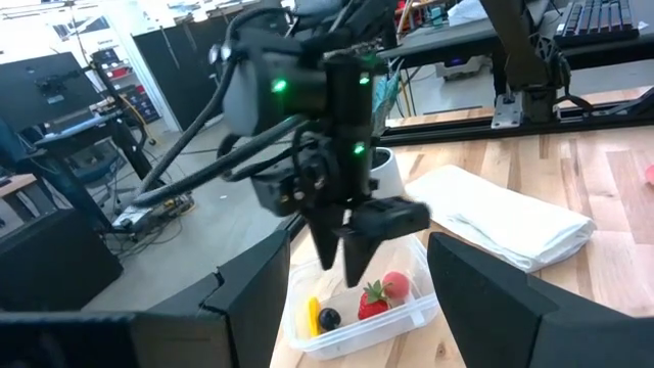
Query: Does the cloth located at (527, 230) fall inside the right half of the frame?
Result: yes
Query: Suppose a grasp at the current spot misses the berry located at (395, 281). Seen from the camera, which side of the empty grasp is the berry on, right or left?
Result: right
